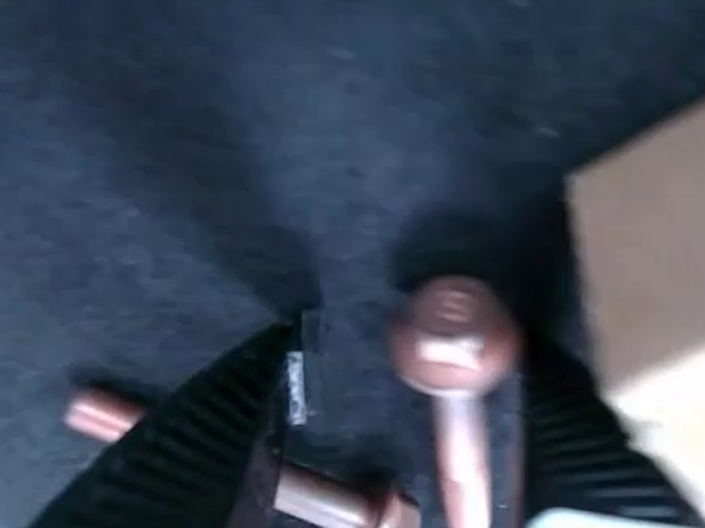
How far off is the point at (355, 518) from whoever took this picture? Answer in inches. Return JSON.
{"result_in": 5.6}
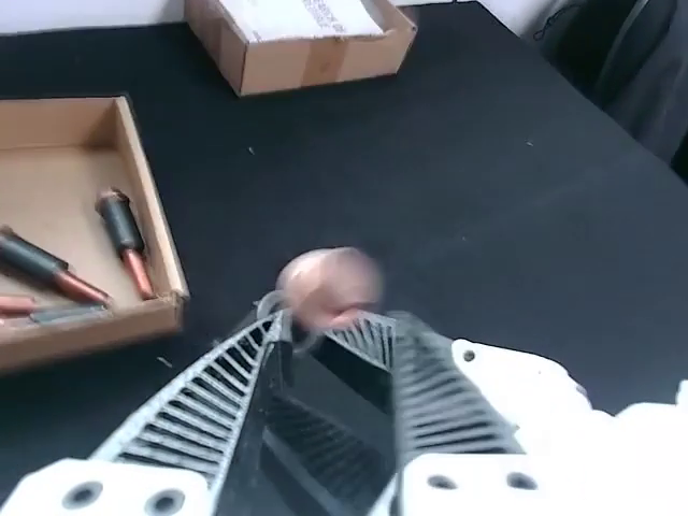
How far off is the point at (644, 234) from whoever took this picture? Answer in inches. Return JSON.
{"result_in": 19.1}
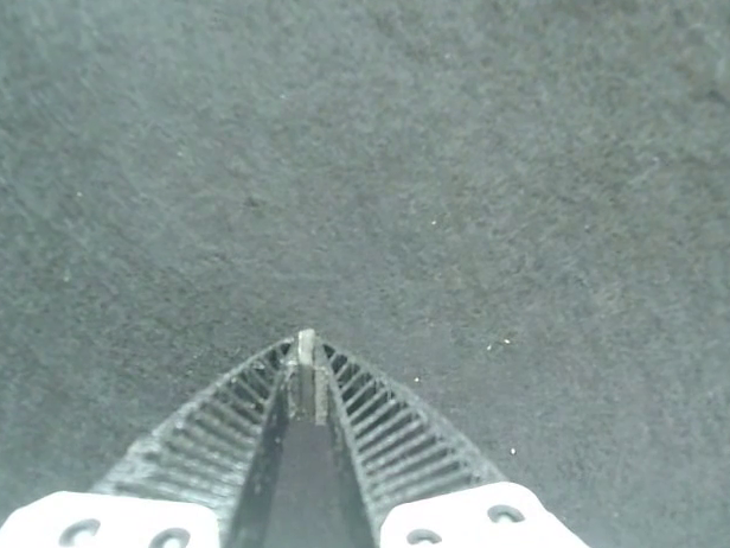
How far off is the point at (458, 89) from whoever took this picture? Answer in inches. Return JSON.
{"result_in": 4.9}
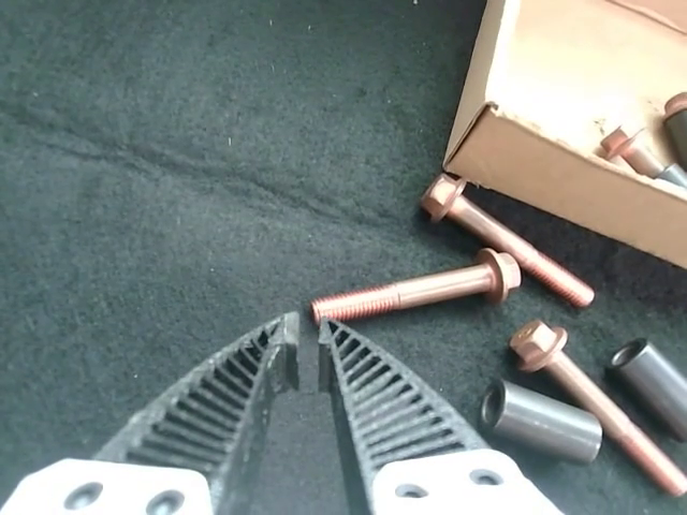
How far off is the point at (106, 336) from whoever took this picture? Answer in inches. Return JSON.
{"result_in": 5.6}
